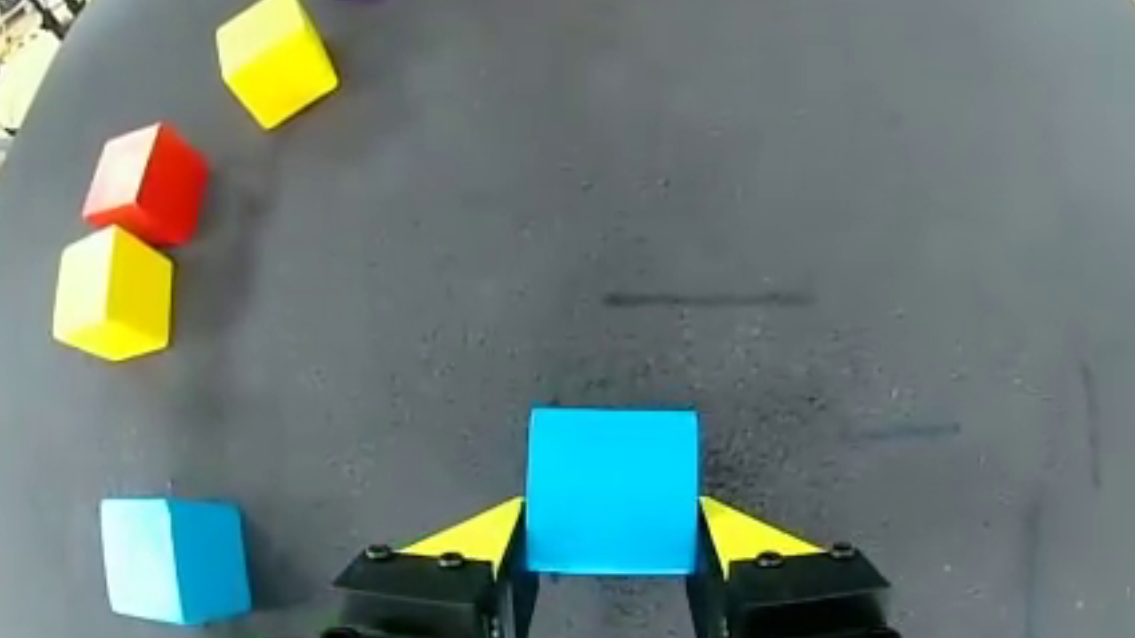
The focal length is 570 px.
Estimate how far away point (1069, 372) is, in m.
0.135
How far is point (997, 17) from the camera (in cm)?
18.4
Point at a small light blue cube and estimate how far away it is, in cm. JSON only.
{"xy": [610, 473], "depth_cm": 9.4}
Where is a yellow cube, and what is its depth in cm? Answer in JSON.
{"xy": [273, 54], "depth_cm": 13.5}
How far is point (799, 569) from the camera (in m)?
0.073
